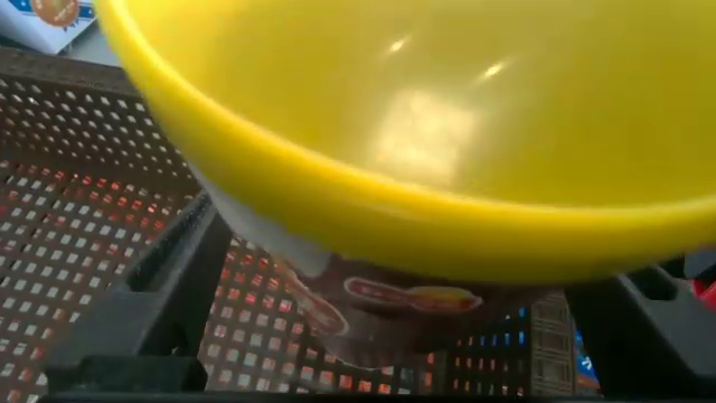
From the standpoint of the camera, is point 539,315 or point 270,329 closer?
point 539,315

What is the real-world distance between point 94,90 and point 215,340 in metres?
0.153

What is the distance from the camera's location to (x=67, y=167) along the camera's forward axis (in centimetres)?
25.1

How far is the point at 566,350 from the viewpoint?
5.70 inches

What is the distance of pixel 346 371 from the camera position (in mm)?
202

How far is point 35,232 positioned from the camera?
23.4cm

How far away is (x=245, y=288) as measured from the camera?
22.2 cm

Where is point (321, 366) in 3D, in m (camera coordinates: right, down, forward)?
(-0.020, 0.089, 0.202)

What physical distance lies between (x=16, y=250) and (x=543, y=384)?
0.992ft

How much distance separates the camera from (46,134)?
23.4 centimetres

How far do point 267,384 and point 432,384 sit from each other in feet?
0.297

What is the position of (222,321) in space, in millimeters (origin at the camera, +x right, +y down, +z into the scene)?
(-79, 68, 213)

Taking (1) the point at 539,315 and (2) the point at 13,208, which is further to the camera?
(2) the point at 13,208

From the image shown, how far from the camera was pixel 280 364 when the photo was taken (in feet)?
0.663

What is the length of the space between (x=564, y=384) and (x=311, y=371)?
0.407ft

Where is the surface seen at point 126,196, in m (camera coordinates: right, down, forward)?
(-0.155, -0.006, 0.244)

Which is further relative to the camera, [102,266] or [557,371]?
[102,266]

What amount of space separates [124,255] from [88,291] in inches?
1.09

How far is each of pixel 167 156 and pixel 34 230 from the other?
0.102 m

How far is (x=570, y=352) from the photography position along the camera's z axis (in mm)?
145

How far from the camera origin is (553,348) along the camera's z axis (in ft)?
0.477
